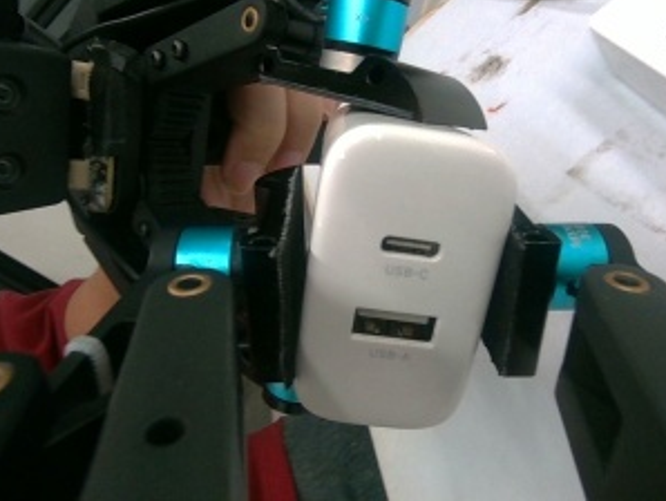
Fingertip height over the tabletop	3.9 inches
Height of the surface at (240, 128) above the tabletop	5.0 inches
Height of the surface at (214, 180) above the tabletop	4.7 inches
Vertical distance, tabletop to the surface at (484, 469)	0.0 inches
